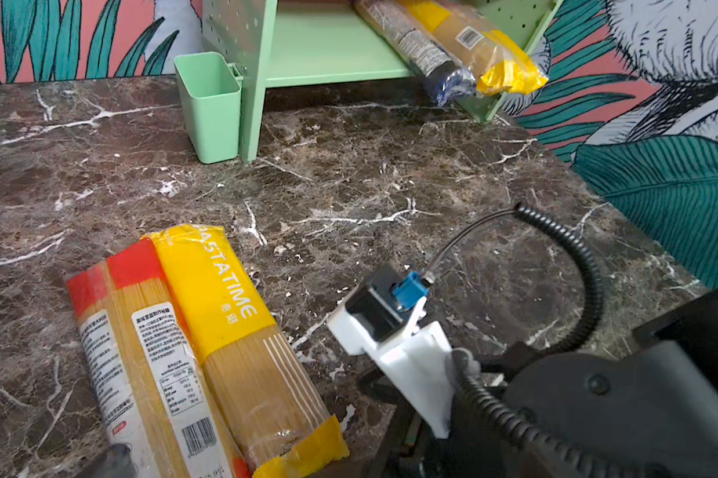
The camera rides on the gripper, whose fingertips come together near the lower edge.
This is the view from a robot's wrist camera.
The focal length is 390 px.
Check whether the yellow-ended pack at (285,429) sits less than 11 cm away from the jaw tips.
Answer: nope
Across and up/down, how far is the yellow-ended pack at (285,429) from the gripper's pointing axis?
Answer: left: 2.7 cm, down: 18.1 cm
